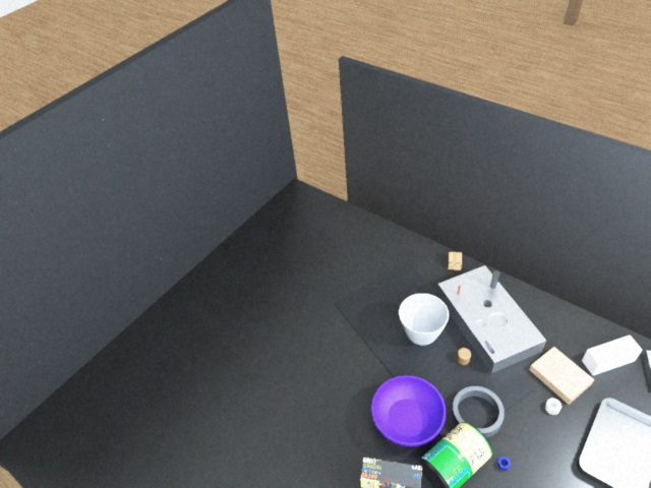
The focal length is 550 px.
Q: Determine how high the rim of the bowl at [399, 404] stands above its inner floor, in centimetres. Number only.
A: 3.6
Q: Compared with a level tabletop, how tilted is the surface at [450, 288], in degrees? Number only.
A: 1
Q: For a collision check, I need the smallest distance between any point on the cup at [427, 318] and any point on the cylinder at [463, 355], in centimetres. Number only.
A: 4.9
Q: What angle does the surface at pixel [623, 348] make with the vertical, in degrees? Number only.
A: 90
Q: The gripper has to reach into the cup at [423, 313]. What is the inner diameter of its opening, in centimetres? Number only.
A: 9.7
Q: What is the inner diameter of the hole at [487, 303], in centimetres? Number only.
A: 2.0
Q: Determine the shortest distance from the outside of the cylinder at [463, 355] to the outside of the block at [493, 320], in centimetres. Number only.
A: 2.0
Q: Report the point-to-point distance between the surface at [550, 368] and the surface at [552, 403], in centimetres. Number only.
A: 6.9
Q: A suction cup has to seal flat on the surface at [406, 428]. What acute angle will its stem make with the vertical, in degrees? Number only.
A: 0
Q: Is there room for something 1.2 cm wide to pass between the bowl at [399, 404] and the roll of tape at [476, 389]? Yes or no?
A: Yes.
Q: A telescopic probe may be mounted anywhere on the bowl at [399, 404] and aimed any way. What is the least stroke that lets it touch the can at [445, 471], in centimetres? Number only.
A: 1.3
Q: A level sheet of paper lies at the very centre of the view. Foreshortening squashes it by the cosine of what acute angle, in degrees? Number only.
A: 42
